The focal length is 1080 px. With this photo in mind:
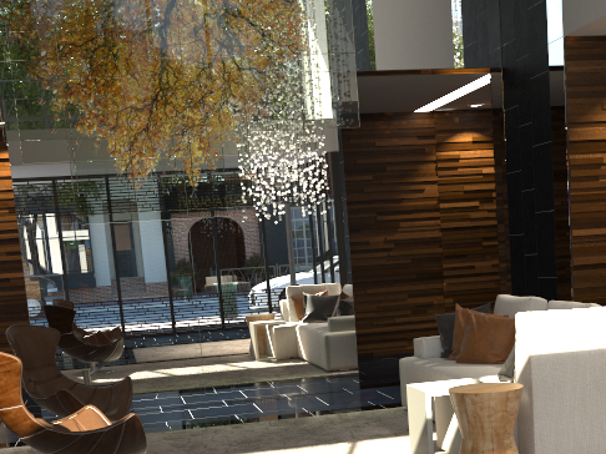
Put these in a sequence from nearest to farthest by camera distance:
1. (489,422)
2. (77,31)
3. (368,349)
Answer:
(489,422)
(77,31)
(368,349)

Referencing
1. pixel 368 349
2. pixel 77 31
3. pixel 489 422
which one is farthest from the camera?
pixel 368 349

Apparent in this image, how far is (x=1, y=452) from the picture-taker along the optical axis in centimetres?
775

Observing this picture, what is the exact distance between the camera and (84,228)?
9431 mm

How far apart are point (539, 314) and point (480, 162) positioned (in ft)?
24.4

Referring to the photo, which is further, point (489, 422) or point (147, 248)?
point (147, 248)

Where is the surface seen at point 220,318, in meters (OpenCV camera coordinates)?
(-0.73, 0.81, 9.59)

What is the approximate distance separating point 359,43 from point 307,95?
4.16 feet

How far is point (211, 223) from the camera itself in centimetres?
962

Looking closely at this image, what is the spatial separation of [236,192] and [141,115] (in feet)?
2.96

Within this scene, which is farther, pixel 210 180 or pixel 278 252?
pixel 278 252

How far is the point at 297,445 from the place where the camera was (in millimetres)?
7057

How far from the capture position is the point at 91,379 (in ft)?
30.8

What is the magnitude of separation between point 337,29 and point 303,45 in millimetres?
301

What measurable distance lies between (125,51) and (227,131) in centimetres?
93

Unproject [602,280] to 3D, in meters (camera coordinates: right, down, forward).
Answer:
(2.45, 0.42, 8.76)

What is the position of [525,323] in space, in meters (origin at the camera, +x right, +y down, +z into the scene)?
(1.21, 0.51, 5.81)

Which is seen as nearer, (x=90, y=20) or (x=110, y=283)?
(x=90, y=20)

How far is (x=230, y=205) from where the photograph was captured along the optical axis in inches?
343

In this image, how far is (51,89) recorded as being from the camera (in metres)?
8.53

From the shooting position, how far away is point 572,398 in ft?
18.3

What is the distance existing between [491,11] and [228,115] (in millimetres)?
2856

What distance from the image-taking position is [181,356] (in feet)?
31.2
